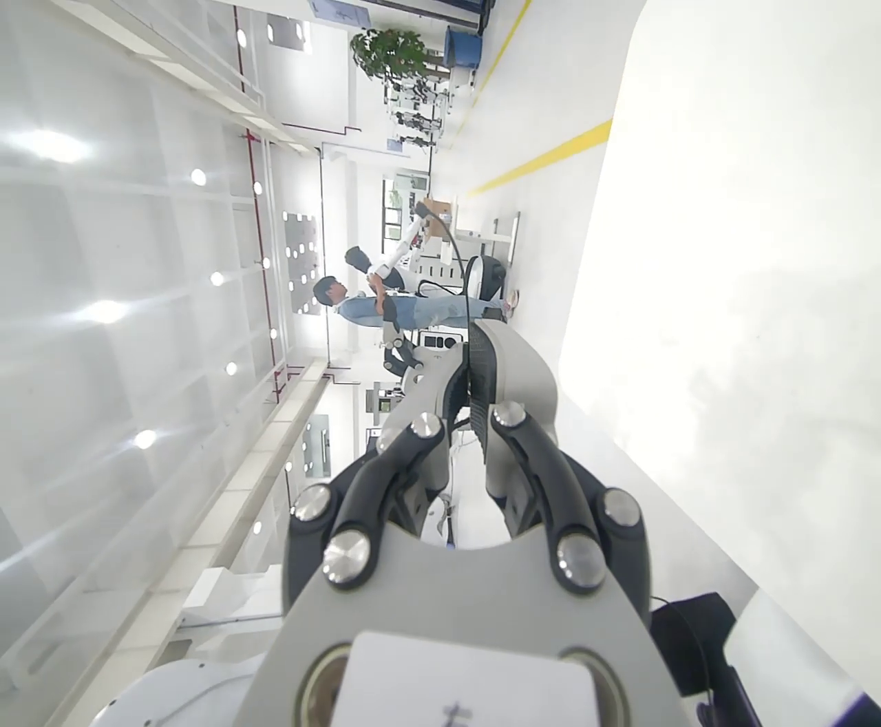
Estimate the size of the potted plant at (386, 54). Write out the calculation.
True size ≈ 110.3 cm
Endpoints: (353, 53), (430, 56)
Apparent size = √((430 - 353)² + (56 - 53)²) = 77 px
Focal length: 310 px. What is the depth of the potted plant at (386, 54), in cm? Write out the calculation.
Depth = focal length × true size / apparent size = 310 × 110.3 / 77 = 444.1 cm
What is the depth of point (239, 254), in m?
5.415
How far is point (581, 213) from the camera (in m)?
1.788
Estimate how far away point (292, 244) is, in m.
6.730
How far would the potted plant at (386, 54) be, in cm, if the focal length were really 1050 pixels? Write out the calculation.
Depth = focal length × true size / apparent size = 1050 × 110.3 / 77 = 1504.1 cm
